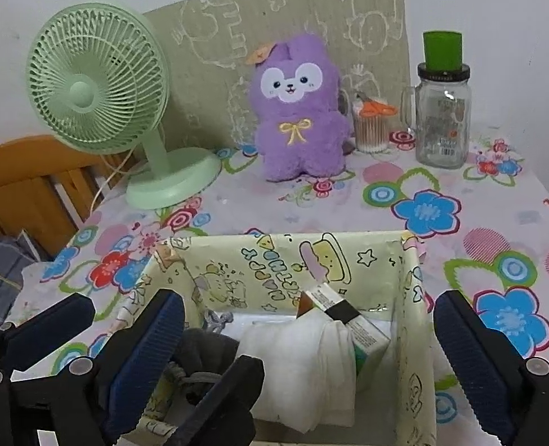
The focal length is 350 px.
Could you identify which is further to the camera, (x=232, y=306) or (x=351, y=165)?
(x=351, y=165)

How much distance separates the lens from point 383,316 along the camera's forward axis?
26.3 centimetres

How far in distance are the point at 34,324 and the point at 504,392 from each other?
0.564 feet

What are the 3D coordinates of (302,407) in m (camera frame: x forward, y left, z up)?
(0.182, -0.014, -0.108)

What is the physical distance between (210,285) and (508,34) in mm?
575

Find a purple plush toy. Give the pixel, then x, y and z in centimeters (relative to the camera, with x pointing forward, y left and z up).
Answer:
(296, 110), at (45.1, -2.8, 15.2)

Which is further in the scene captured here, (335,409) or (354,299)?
(354,299)

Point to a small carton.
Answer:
[349,318]

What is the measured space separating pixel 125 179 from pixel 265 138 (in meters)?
0.32

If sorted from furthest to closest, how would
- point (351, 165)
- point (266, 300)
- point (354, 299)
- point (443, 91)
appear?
1. point (351, 165)
2. point (443, 91)
3. point (266, 300)
4. point (354, 299)

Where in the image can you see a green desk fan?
(102, 96)

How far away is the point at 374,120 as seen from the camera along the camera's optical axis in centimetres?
47.5

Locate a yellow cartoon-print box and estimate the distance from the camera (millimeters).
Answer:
(415,383), 147 millimeters

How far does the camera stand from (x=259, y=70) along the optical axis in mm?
479

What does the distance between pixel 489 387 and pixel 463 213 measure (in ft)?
1.11

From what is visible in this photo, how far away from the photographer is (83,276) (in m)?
0.42

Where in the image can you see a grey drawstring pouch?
(201,349)

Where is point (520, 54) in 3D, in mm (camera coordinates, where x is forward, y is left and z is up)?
(423, -408, 280)

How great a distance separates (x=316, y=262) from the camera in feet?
0.81

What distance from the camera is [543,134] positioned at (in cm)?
49.7

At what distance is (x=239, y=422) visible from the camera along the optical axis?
0.294 ft

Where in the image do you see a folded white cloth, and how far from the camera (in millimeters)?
(304,370), 191 millimeters

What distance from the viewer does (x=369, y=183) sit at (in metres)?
0.45
